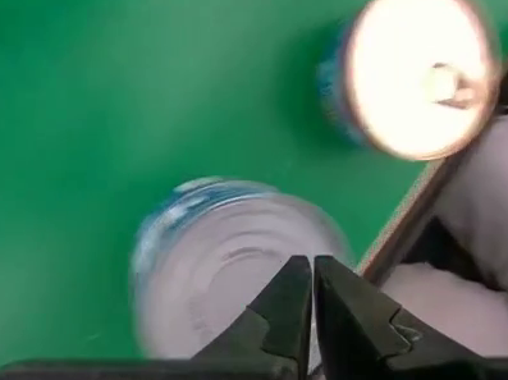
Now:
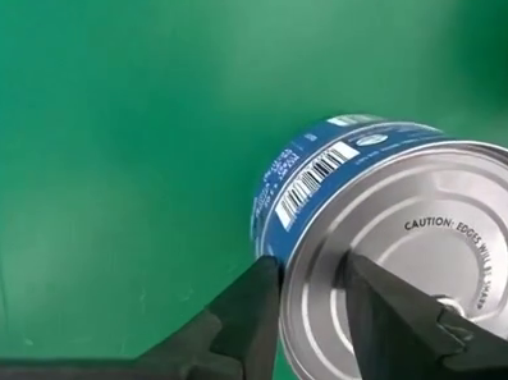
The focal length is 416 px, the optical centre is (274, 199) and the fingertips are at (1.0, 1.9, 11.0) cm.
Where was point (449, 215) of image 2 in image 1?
[255, 245]
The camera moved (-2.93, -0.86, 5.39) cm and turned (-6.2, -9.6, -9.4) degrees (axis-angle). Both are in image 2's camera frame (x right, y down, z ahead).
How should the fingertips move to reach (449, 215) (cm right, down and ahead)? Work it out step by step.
Match in image 1: (255, 245)
Lens distortion: small
Corrected for the turn = (255, 245) rotated by (6.2, 9.6, 9.4) degrees = (321, 202)
Shift in x = 321 − 449 = -128 px
Pixels from centre = 321 − 274 = 47 px
Depth = (focal length × move right − pixels from centre × move ahead) / shift = (416 × (-2.93) − 47 × 5.39) / (-128) = (-1218.88 − 253.33) / (-128) = -1472.21 / (-128) = 11.5 cm
Right of the camera = (x − centre x) × depth / focal length = (449 − 274) × 11.5 / 416 = 4.8 cm
Down from the camera = (y − centre y) × depth / focal length = (215 − 199) × 11.5 / 416 = 0.4 cm
From the fingertips = (right, down, depth) − fingertips = (4.8, 0.4, 11.5) − (1.0, 1.9, 11.0) = (3.8, -1.5, 0.5) cm
Between the fingers? maybe
